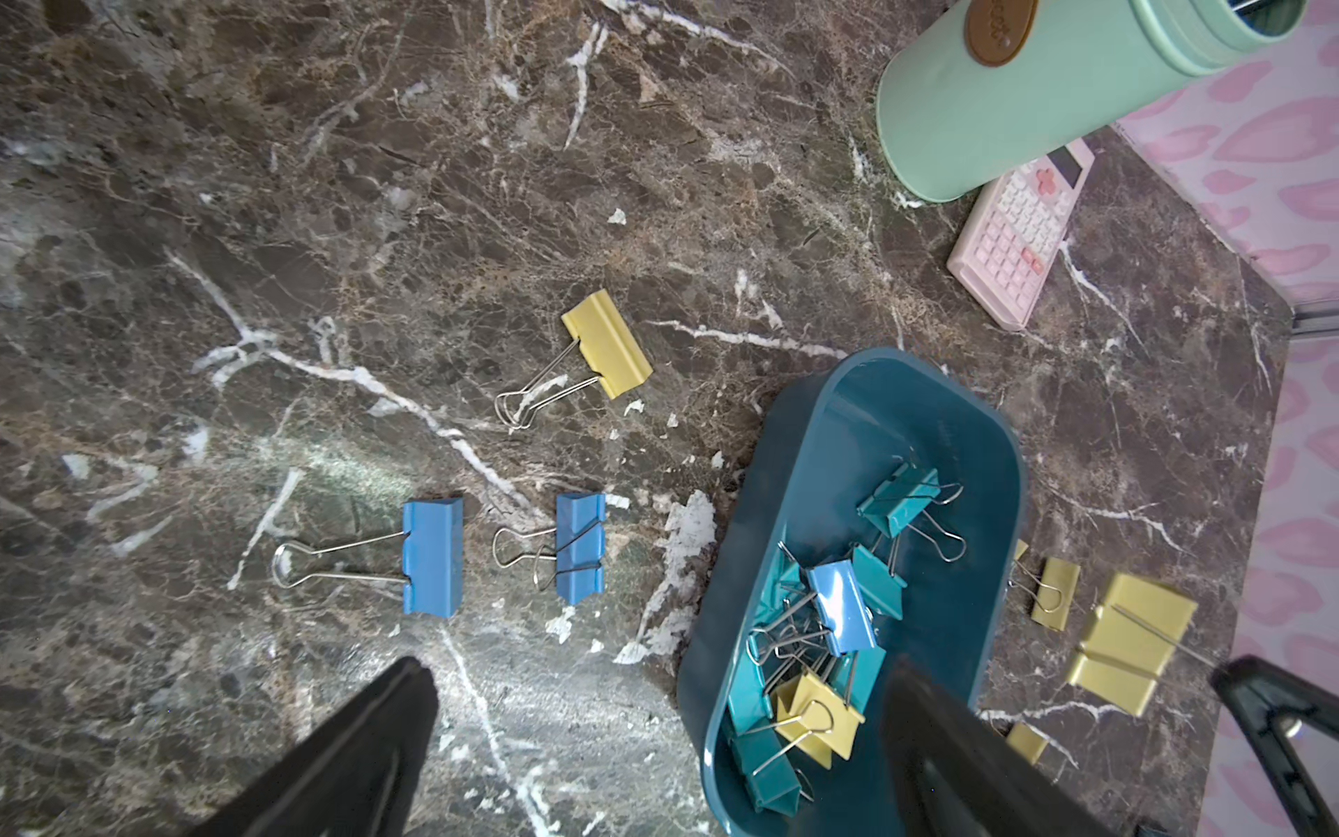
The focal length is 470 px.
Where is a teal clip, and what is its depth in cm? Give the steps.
Position in the image: (904, 495)
Edge pixels: (873, 524), (931, 469)
Apparent size = sqrt((931 - 873)^2 + (524 - 469)^2) = 80 px
Actual size: about 5.5 cm
Depth = focal length * actual size / apparent size = 470 * 5.5 / 80 = 32.3 cm
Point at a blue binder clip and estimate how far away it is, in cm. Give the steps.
Position in the image: (434, 524)
Edge pixels: (272, 558), (462, 558)
Apparent size = 462 - 272 = 190 px
Actual size: about 8.4 cm
Depth = focal length * actual size / apparent size = 470 * 8.4 / 190 = 20.8 cm
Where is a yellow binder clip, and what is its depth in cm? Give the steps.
Position in the image: (597, 326)
Edge pixels: (495, 410), (630, 331)
Apparent size = sqrt((630 - 495)^2 + (410 - 331)^2) = 156 px
Actual size: about 8.1 cm
Depth = focal length * actual size / apparent size = 470 * 8.1 / 156 = 24.4 cm
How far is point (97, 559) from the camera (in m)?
0.19
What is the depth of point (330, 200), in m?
0.22
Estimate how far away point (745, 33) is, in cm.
29.5
